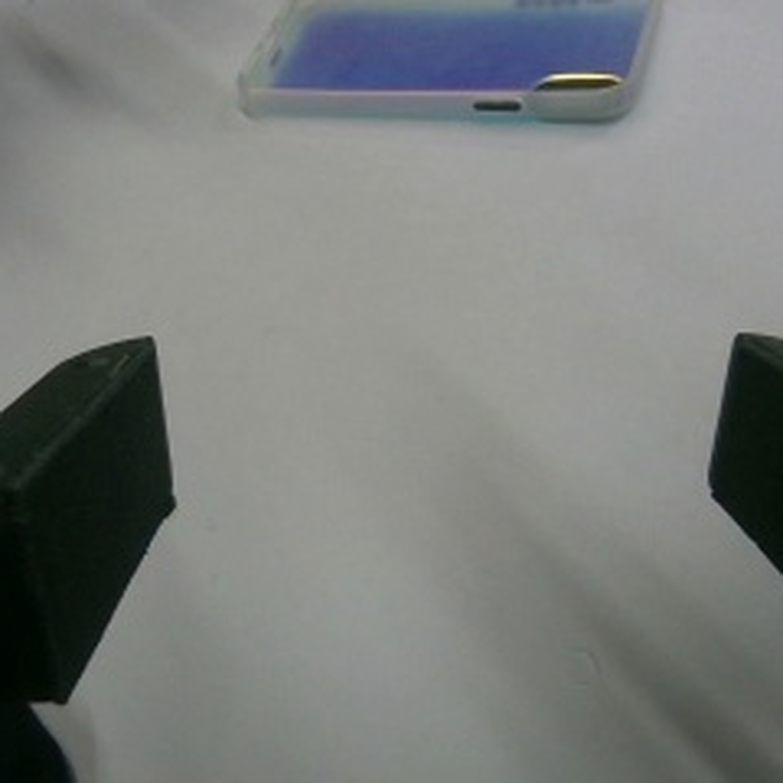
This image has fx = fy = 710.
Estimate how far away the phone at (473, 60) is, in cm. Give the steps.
Physical span: about 15.3 cm
Opposite edges: (249, 60), (644, 60)
Apparent span = 644 - 249 = 395 px
Depth = focal length * physical span / apparent span = 710 * 15.3 / 395 = 27.5 cm
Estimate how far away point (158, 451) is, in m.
0.096
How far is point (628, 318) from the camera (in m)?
0.183
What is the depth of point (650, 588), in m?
0.146
